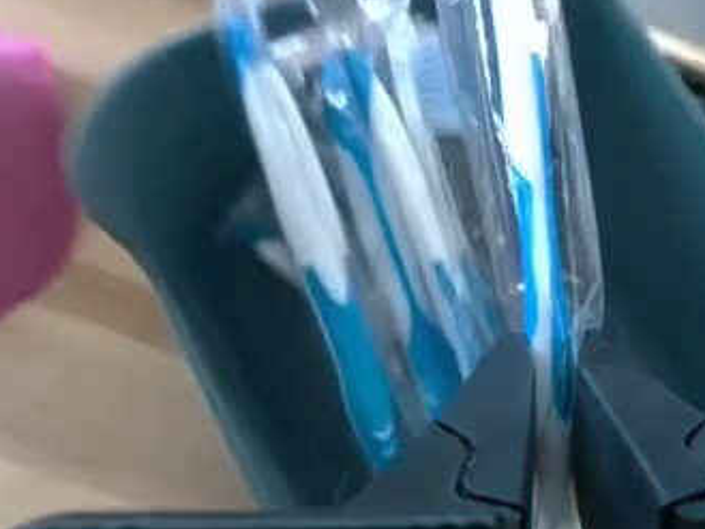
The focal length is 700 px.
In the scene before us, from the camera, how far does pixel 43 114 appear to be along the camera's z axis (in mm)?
229

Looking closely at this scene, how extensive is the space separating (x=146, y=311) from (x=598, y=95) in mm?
155

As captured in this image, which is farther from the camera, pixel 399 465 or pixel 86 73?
pixel 86 73

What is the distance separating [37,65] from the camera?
231mm

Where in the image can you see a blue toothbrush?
(508, 110)

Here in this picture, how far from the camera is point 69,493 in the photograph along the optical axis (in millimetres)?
223

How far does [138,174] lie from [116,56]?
91mm

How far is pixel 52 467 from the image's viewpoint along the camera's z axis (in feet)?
0.739

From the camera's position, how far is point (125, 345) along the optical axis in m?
0.234

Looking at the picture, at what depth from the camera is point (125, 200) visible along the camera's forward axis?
7.22 inches

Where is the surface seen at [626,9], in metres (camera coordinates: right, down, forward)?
(0.070, -0.066, 0.168)

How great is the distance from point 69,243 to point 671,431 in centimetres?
21.1

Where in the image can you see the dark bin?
(691,283)

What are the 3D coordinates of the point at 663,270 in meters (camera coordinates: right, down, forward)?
(0.093, 0.002, 0.197)

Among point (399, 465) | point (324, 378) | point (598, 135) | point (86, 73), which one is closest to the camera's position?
point (399, 465)

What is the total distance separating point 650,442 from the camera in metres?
0.066

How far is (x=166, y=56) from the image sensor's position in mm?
173

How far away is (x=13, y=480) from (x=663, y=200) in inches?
8.03

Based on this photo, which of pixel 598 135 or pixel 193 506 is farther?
pixel 193 506
